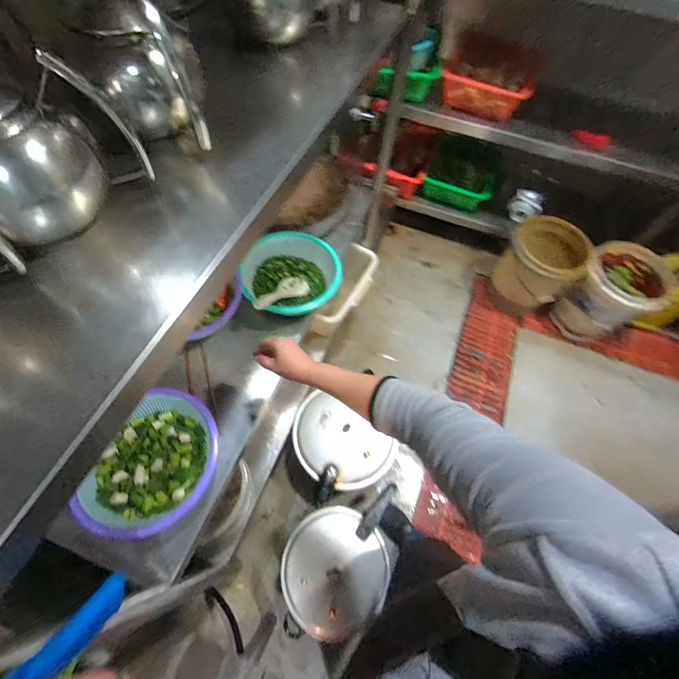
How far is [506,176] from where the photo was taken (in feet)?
5.084

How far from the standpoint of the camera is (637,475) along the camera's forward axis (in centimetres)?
137.2

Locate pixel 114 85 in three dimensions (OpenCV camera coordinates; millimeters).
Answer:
(-257, -290, 387)

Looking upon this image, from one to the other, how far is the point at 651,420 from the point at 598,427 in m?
0.240

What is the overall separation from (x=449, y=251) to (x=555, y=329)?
657 millimetres

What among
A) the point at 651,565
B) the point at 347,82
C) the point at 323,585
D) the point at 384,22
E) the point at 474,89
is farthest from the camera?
the point at 474,89

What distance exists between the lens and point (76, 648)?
0.885 feet

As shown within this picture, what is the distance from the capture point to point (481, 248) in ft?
6.002

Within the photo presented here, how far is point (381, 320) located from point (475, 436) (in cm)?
128.8

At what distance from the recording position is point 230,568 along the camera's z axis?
3.632 ft

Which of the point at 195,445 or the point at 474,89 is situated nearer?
the point at 195,445

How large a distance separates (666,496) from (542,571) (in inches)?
66.75

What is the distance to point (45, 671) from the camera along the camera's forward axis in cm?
24.7

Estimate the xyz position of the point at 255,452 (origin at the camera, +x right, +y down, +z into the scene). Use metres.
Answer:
(-0.280, 0.376, 1.136)

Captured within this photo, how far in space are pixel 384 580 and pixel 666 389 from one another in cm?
147.2

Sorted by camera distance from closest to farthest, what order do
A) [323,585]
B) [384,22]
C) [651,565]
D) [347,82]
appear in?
[651,565], [347,82], [323,585], [384,22]

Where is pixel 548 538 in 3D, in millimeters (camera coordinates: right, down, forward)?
(118, 113, 194)

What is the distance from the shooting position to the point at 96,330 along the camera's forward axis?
1.471ft

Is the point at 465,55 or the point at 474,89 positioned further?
the point at 465,55

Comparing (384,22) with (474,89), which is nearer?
(384,22)

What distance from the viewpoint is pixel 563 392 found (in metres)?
1.475

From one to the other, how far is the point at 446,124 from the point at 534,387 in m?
1.236

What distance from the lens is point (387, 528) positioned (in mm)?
1141
